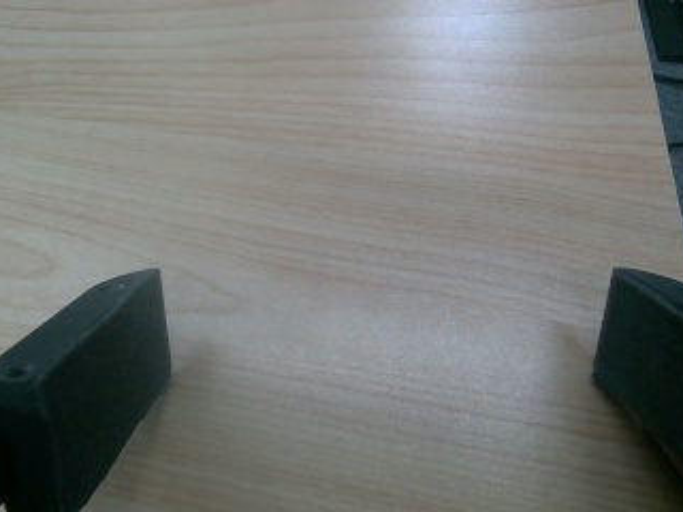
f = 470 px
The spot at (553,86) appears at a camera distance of 13.9 centimeters.
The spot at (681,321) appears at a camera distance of 6.6 centimeters.
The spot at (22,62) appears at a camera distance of 15.1 centimeters.
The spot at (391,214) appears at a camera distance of 11.8 centimeters.
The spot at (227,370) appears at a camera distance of 10.0 centimeters.
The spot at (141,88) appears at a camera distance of 14.4 centimeters.
